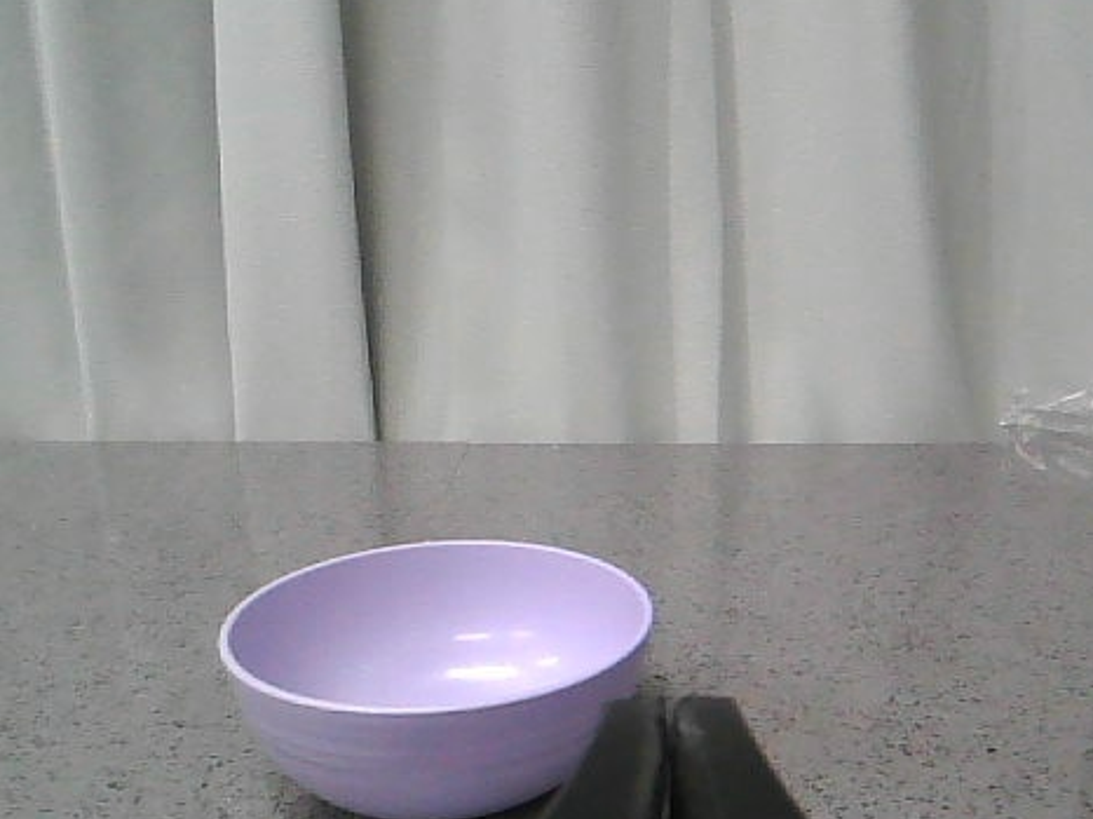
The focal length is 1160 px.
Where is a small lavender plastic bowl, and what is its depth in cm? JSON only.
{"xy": [425, 681], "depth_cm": 41.4}
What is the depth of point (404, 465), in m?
0.75
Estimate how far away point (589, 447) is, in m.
0.80
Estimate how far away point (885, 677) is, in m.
0.47
